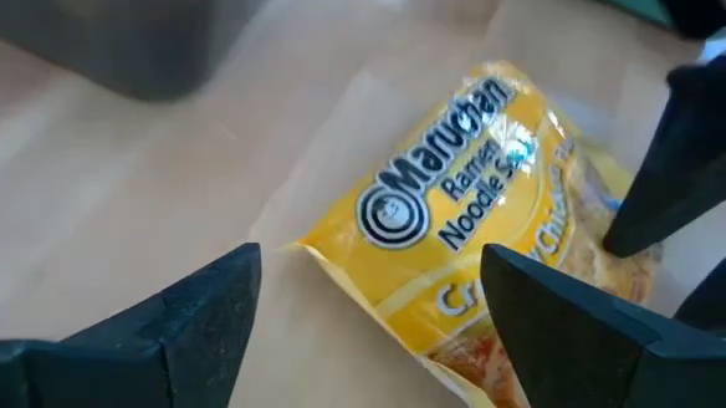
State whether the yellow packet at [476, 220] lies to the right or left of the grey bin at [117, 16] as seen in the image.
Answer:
right
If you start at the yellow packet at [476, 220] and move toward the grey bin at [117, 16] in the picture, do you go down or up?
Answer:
up
